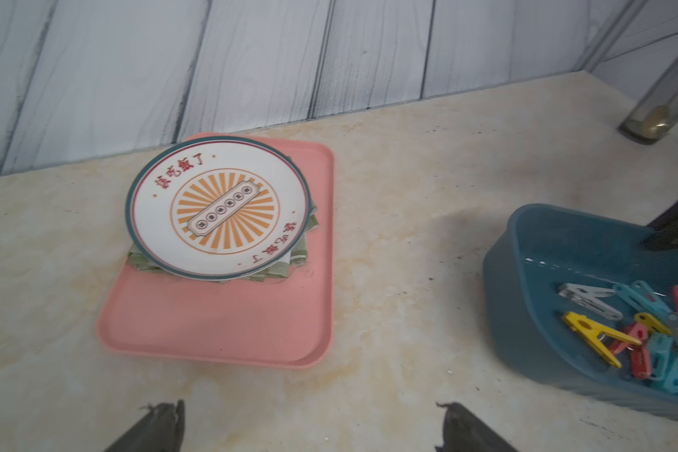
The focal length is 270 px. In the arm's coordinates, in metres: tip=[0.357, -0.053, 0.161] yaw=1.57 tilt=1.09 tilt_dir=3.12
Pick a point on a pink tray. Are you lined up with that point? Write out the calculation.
Pink tray: at (260, 323)
Where the gripper would land if lowered vertically: (291, 440)
Gap right in the image: about -0.032 m
Gap up in the image: about 0.089 m
Image right, in the arm's axes = (cos(yaw), sin(yaw)) = (cos(1.57), sin(1.57)) = (0.001, 1.000)
Image up, in the arm's axes = (-sin(yaw), cos(yaw)) = (-1.000, 0.001)
Move = gap right * image right + gap up * image up = -0.032 * (0.001, 1.000) + 0.089 * (-1.000, 0.001) = (-0.089, -0.032) m
New position = tip + move = (0.357, -0.053) + (-0.089, -0.032) = (0.268, -0.085) m
Length of the move = sqrt((-0.089)^2 + (-0.032)^2) = 0.095 m
Lined up (within 0.02 m)? 0.095 >= 0.02, so no
